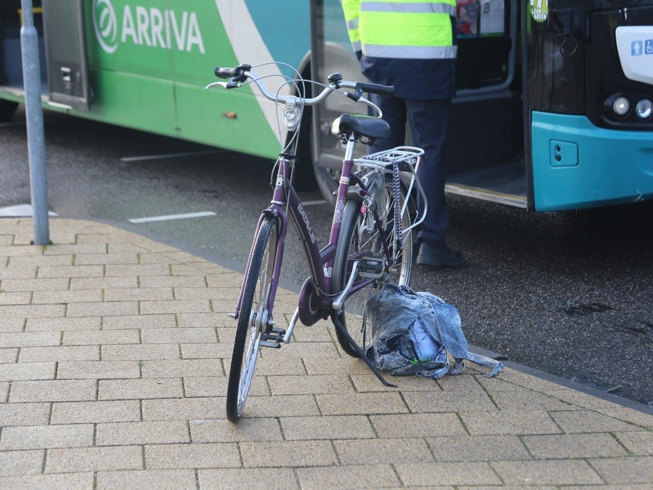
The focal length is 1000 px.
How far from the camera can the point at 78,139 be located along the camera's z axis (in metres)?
10.3

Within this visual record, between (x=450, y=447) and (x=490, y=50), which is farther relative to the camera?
(x=490, y=50)

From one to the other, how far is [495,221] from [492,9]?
4.73 ft

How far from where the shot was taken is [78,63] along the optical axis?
348 inches

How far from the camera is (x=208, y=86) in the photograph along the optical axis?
3.95m

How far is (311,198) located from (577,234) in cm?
225

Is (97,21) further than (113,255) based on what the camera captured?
Yes

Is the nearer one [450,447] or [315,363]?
[450,447]

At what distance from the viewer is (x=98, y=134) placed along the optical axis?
417 inches

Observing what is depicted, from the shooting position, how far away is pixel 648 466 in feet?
10.9

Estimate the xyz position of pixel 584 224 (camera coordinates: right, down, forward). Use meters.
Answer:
(1.68, -0.13, 6.52)

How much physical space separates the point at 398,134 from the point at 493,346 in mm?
1633

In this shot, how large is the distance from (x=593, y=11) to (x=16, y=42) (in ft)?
23.0

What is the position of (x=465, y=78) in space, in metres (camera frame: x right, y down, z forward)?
(0.95, -1.14, 6.82)

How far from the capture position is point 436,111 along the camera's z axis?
5486 millimetres

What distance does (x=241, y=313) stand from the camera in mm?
3441

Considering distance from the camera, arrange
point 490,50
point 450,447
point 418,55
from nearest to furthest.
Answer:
1. point 450,447
2. point 418,55
3. point 490,50

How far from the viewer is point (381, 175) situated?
169 inches

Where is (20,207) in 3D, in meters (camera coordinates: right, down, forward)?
(-2.15, -0.26, 7.07)

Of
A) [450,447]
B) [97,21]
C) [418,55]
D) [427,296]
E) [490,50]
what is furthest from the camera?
[97,21]

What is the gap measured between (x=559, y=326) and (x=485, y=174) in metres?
1.73

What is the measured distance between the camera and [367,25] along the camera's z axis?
17.7 ft

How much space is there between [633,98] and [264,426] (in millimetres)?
2605
